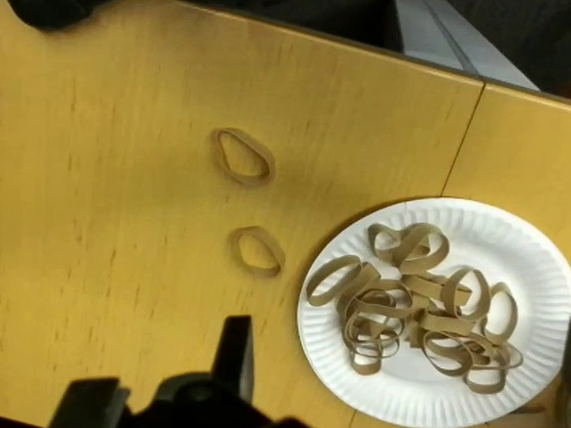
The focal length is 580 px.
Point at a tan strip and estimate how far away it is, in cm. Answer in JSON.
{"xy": [262, 178], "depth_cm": 44.5}
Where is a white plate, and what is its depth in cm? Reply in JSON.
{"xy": [408, 396], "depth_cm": 53.7}
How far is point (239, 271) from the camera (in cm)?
49.4
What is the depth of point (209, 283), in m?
0.505
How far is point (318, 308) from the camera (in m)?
0.496
